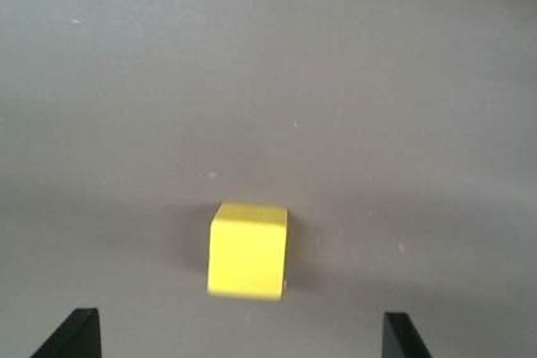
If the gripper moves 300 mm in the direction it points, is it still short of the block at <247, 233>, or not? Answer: nope
